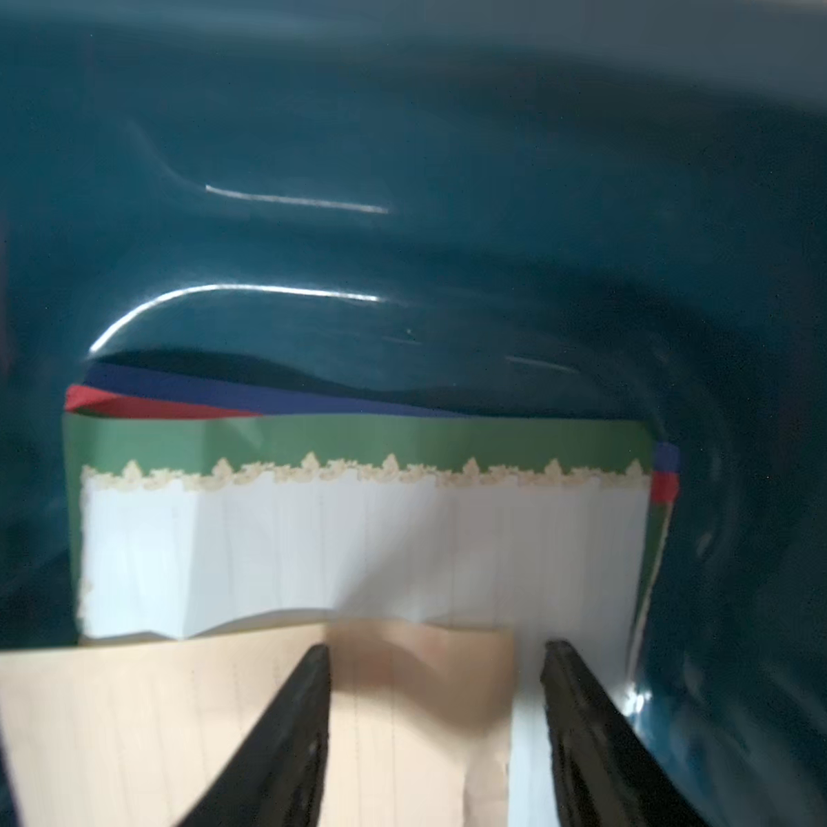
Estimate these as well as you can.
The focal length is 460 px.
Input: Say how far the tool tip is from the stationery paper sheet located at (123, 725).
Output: Roughly 0.072 meters.
